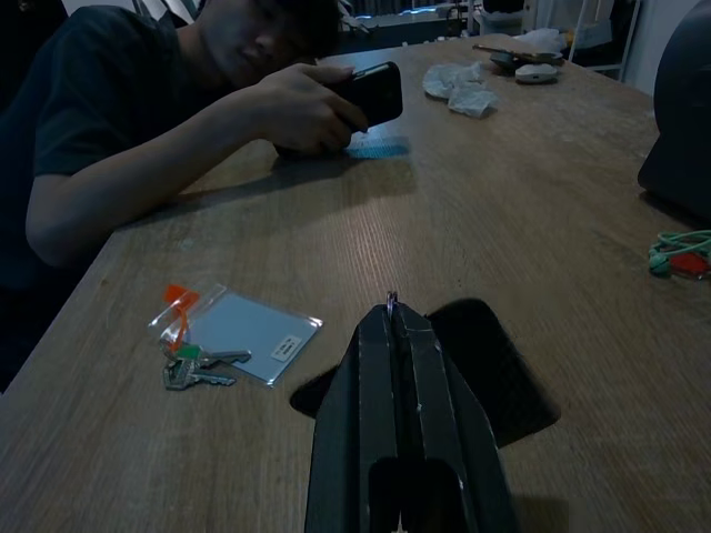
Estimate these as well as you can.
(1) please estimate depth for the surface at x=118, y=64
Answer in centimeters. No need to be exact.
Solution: 55
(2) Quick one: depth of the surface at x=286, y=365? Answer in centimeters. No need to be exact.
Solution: 29
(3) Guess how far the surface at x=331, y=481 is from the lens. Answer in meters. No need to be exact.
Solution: 0.06
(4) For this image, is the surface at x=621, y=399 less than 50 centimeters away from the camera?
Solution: Yes
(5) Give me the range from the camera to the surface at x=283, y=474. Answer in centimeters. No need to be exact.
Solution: 23
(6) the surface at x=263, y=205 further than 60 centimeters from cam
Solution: No
